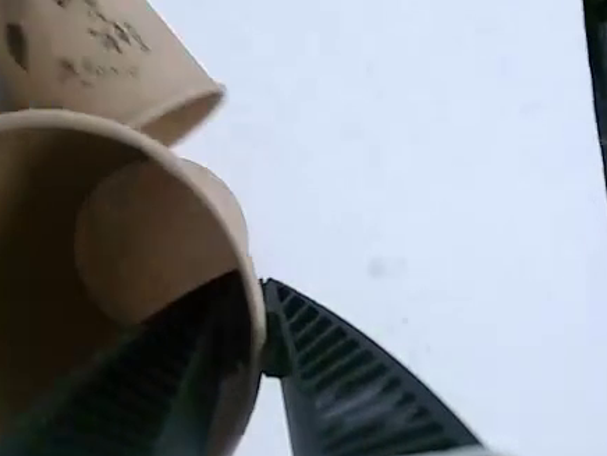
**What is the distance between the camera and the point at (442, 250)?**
around 366 mm

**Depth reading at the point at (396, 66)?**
around 367 mm

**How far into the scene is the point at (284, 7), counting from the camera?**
around 328 mm

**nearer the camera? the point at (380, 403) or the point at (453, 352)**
the point at (380, 403)

